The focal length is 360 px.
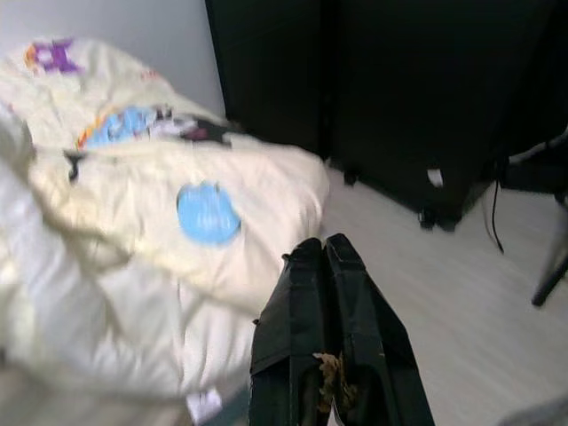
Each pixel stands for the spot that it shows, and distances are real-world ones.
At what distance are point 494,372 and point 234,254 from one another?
739mm

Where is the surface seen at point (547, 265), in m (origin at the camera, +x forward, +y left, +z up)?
(0.974, -0.713, -0.155)

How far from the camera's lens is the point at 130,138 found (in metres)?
0.60

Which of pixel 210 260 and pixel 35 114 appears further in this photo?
pixel 35 114

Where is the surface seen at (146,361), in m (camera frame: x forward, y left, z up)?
(0.333, 0.127, -0.142)

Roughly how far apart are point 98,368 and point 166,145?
35.1 centimetres

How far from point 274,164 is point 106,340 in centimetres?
28.5

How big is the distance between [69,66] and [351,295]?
900 millimetres

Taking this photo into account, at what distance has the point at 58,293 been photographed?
11.45 inches

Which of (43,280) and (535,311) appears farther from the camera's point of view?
(535,311)

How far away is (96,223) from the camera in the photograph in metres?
0.38

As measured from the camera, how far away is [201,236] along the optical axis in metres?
0.40

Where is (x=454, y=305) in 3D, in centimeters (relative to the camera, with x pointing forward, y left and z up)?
(90.3, -42.9, -24.4)

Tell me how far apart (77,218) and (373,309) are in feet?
1.26

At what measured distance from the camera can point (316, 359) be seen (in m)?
0.07

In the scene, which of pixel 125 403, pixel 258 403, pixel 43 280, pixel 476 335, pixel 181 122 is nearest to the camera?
pixel 258 403

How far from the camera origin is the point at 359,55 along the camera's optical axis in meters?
0.93

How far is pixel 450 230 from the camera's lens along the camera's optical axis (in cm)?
107.5

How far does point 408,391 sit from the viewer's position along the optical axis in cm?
6.5

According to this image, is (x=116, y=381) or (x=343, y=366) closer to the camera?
(x=343, y=366)

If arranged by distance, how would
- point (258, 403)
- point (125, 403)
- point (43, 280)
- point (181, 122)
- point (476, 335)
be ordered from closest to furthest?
point (258, 403)
point (43, 280)
point (125, 403)
point (181, 122)
point (476, 335)

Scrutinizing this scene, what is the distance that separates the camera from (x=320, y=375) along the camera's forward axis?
0.209 ft

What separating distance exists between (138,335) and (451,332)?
769 millimetres
